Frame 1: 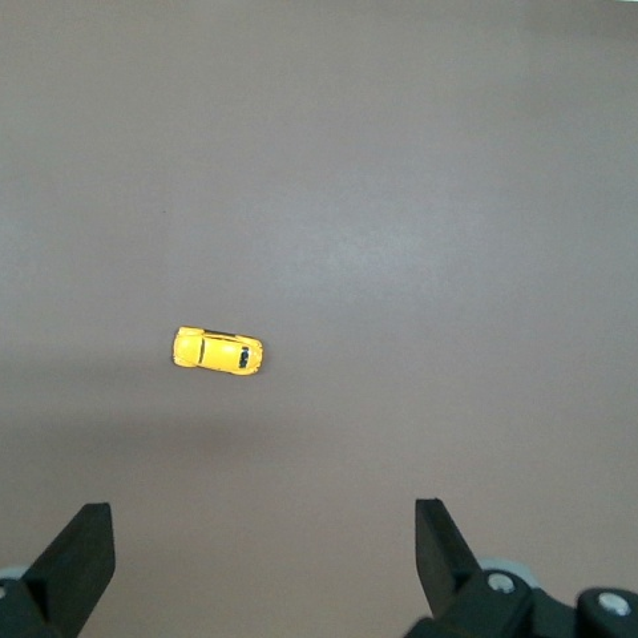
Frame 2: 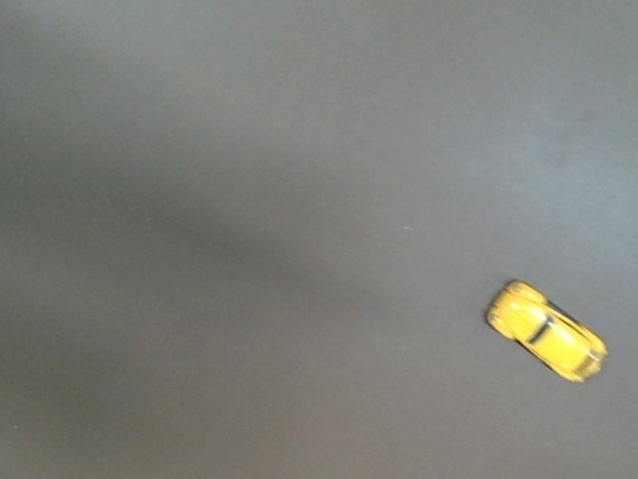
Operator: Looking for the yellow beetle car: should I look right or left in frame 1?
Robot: Left.
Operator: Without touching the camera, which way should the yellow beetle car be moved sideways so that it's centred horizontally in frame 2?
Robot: Left.
